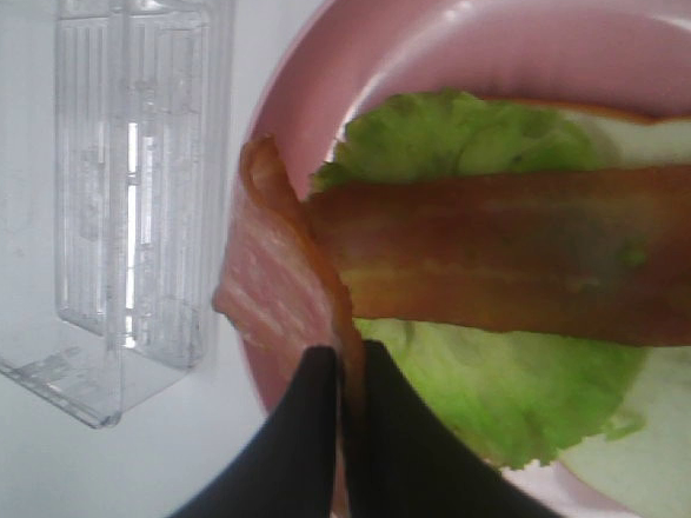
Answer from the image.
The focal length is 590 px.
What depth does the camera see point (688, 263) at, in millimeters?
136 millimeters
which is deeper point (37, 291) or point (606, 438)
point (37, 291)
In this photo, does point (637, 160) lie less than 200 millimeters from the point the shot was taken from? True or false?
true
